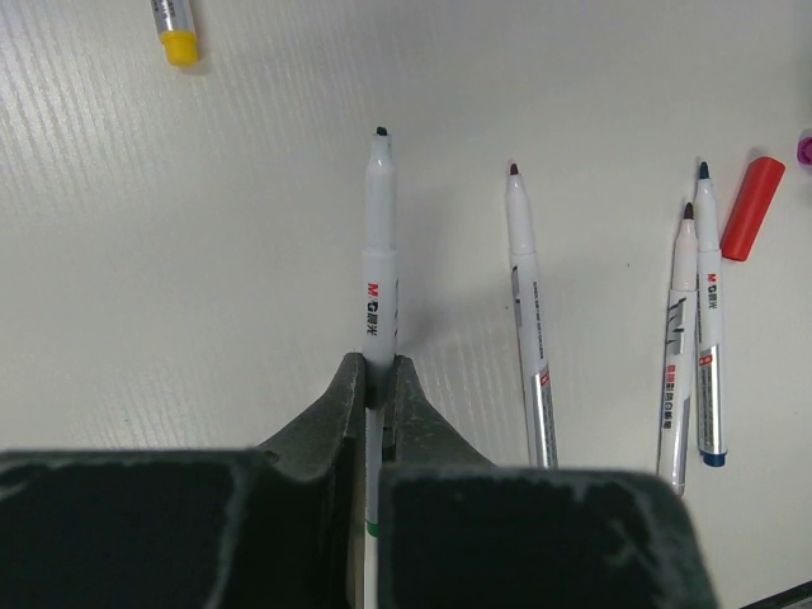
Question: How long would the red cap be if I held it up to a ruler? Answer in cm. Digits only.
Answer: 4.3

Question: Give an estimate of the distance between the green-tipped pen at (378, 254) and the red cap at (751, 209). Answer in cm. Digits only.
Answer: 17.0

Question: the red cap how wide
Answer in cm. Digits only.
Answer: 1.3

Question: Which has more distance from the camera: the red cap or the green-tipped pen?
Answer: red cap

